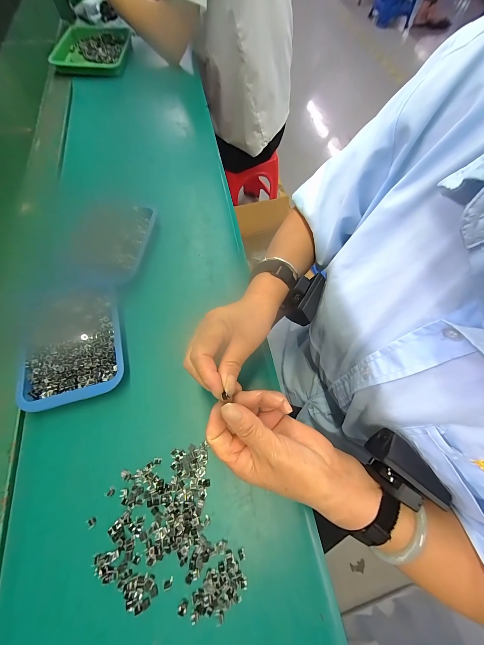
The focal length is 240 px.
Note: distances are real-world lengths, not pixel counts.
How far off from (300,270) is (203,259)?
0.151 metres

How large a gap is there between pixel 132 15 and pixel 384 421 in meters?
0.995

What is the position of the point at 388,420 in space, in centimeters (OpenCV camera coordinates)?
(13.3, 8.9, 21.9)

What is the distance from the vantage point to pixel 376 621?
71.5 cm

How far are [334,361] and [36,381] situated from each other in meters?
0.356

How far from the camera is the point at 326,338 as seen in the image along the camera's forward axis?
0.304m

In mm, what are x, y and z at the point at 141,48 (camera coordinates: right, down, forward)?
(-262, -715, 626)

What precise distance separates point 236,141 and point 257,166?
0.676 ft

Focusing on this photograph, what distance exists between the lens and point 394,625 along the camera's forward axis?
2.299ft

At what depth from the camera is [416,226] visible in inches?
7.46

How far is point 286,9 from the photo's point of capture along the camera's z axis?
1.969 ft

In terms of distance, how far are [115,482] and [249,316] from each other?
0.227m

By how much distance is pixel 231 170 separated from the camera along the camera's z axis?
3.355 ft

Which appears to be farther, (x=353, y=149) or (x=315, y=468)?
(x=353, y=149)

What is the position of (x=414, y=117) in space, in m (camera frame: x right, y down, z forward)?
(0.128, -0.153, 0.179)

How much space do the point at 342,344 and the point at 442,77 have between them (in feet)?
0.738

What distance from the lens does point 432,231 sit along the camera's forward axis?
0.587ft

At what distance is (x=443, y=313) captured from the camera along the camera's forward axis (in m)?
0.165

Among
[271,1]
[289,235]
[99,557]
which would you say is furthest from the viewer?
[271,1]

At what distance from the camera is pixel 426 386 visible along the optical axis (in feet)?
0.597

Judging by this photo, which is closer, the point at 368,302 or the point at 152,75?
the point at 368,302

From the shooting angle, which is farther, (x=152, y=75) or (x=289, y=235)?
(x=152, y=75)

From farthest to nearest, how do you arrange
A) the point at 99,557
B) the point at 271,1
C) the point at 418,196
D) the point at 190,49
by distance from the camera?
1. the point at 190,49
2. the point at 271,1
3. the point at 99,557
4. the point at 418,196
